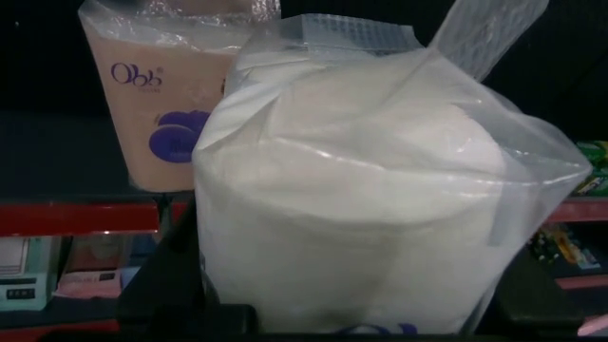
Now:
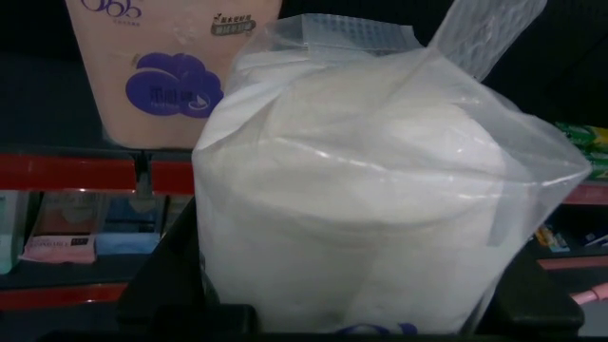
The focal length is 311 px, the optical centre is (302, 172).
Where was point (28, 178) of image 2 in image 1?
[65, 223]
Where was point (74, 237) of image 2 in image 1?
[102, 273]
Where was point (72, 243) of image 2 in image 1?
[100, 278]
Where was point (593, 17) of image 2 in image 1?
[590, 35]
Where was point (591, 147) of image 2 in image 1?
[602, 163]
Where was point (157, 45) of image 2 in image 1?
[175, 105]
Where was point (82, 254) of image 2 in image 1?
[109, 288]
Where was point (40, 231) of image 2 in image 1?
[71, 268]
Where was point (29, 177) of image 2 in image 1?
[66, 222]
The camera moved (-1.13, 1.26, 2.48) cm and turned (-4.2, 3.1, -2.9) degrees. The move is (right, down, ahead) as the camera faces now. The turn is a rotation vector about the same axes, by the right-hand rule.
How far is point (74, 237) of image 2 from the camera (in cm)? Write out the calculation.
Match in image 1: (102, 273)
Lens distortion: small
With the camera's turn undone = (102, 273) rotated by (4.2, -3.1, 2.9) degrees = (77, 241)
Disparity in y = 241 - 237 = 4 px, too small to triangulate
Estimated depth ≈ 60.2 cm
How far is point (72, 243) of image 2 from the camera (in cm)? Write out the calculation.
Match in image 1: (100, 278)
Lens distortion: small
With the camera's turn undone = (100, 278) rotated by (4.2, -3.1, 2.9) degrees = (75, 246)
Disparity in x = 75 - 72 = 3 px, too small to triangulate
Estimated depth ≈ 59.7 cm
